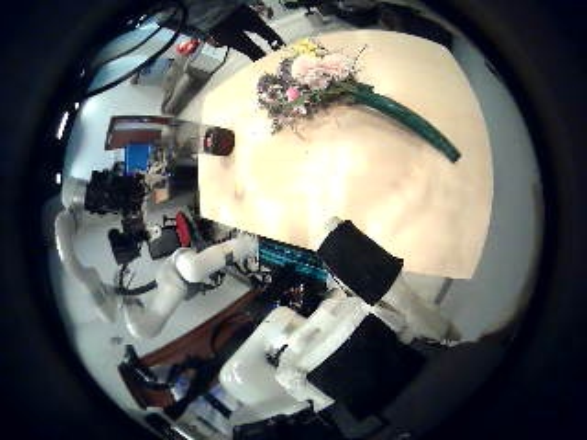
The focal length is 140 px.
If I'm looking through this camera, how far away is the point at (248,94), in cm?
Approximately 42.3 centimeters.
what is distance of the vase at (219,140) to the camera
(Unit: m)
Around 0.445 meters.
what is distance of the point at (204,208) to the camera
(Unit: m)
The point at (204,208) sits about 0.731 meters away.
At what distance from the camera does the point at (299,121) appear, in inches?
The point at (299,121) sits about 13.7 inches away.
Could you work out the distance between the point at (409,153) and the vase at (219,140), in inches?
About 23.4 inches, straight-line.
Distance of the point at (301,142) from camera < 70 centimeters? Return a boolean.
true
